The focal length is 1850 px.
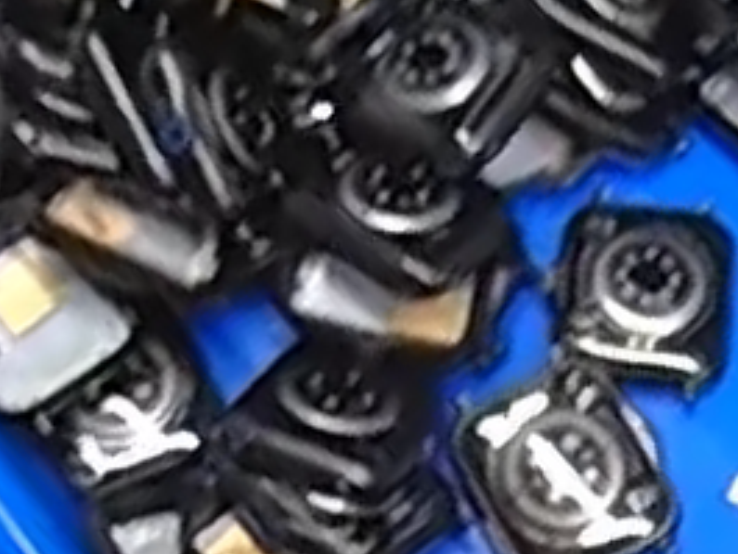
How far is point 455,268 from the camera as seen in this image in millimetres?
377

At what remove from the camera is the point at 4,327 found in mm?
387

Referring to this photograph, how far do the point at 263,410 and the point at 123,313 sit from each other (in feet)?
0.128

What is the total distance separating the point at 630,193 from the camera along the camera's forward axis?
403mm

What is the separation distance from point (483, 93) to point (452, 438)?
71 millimetres

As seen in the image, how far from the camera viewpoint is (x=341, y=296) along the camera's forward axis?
387 mm

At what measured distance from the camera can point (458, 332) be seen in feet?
1.251

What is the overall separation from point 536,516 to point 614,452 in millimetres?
20

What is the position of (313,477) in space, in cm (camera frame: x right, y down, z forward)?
(-1.1, 3.9, 35.7)

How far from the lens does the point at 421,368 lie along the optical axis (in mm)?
378

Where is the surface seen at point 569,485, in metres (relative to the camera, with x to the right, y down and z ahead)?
(0.040, 0.041, 0.364)

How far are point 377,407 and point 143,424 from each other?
0.050 m

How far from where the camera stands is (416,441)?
36.5 cm

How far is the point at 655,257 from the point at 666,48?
0.047m

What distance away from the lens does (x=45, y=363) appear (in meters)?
0.379

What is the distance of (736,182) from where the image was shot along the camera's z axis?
1.337ft

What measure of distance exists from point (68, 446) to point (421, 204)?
88mm

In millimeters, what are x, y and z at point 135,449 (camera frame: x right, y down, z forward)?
(-48, 35, 379)
